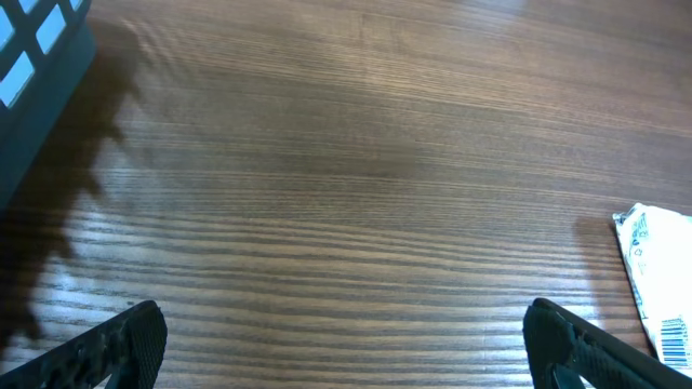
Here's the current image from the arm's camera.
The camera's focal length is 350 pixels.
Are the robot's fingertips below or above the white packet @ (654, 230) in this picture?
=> Below.
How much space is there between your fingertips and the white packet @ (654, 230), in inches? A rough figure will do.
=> Roughly 10 in.
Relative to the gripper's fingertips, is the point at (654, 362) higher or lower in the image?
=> Lower.
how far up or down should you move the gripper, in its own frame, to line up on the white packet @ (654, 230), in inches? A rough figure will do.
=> 2 in down.
